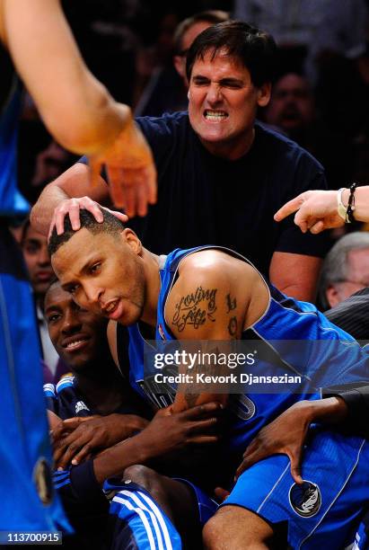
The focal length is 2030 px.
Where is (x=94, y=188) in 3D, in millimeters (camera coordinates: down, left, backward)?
(-306, 317, -7152)

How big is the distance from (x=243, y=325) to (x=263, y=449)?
0.35 metres

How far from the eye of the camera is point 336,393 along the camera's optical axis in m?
5.81

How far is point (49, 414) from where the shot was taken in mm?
6430

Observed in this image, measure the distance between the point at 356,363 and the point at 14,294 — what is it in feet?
8.48

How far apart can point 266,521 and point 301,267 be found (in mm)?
2224

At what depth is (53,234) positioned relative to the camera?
5.69 metres

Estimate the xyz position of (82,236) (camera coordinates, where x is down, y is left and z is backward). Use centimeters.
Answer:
(-11, 28, -561)

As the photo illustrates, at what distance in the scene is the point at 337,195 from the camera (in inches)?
230

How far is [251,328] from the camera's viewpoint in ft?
18.5

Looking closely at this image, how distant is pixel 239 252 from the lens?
7.36 meters

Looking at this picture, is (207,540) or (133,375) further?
(133,375)

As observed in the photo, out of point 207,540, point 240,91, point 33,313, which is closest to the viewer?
point 33,313

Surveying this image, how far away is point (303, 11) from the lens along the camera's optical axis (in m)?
12.1

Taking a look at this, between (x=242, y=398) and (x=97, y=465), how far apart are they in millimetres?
460

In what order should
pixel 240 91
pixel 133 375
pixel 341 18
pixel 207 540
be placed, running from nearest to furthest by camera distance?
pixel 207 540 → pixel 133 375 → pixel 240 91 → pixel 341 18

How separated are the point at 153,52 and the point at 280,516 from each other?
732cm

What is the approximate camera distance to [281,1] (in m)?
12.1

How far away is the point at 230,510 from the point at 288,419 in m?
0.38

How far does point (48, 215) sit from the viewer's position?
22.5ft

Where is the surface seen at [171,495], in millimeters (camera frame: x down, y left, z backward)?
(599, 34, -5508)

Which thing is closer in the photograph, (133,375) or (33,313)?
(33,313)
